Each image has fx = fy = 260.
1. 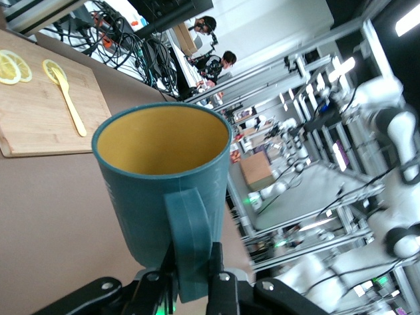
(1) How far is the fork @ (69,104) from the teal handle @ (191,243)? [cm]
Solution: Approximately 54.5 centimetres.
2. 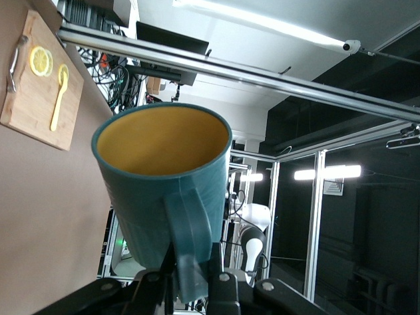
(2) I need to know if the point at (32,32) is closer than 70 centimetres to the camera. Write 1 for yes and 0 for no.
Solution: 1
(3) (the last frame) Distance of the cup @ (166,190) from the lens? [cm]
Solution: Approximately 12.5 centimetres.
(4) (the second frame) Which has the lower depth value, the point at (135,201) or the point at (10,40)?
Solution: The point at (135,201).
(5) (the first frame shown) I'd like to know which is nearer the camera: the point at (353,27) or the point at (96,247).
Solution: The point at (96,247).
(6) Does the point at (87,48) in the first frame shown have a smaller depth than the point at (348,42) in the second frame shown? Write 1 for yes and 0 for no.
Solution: 1
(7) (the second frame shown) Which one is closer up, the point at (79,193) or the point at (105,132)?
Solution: The point at (105,132).
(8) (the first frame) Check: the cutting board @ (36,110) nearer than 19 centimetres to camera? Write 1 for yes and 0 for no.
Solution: 0
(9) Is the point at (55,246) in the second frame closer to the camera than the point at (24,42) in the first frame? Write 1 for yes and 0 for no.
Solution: 0
